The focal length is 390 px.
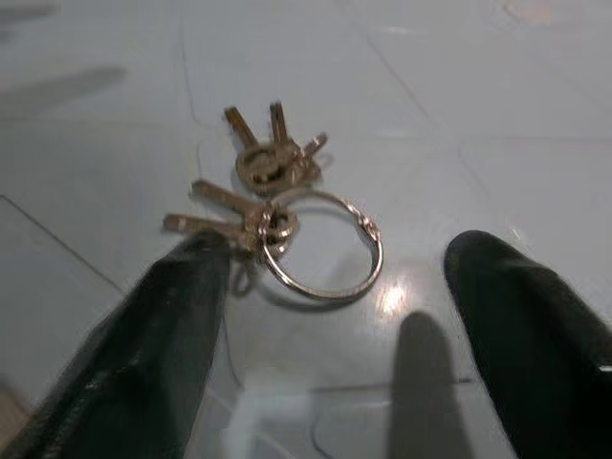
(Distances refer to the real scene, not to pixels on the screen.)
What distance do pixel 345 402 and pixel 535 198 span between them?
0.106m

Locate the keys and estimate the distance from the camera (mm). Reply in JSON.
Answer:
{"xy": [273, 205], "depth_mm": 131}

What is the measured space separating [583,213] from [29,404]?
18.1cm

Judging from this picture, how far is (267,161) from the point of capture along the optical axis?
0.141m

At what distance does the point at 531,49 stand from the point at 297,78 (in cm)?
15.5

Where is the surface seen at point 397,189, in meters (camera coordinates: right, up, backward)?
(0.035, 0.012, -0.147)

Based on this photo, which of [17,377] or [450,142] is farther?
[450,142]

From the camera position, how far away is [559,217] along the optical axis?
14.3cm

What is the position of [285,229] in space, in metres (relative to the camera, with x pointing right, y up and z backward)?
(-0.006, -0.002, -0.125)

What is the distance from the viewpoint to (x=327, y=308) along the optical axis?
0.374 ft

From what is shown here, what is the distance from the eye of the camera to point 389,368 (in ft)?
0.342

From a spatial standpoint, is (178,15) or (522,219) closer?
(522,219)

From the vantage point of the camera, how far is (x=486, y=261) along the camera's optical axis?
8.5cm

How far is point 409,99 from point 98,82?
0.448 feet

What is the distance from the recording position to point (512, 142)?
16.7 cm

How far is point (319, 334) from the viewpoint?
10.9 centimetres

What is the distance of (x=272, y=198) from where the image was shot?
0.136 m

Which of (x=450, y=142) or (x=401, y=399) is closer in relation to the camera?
(x=401, y=399)
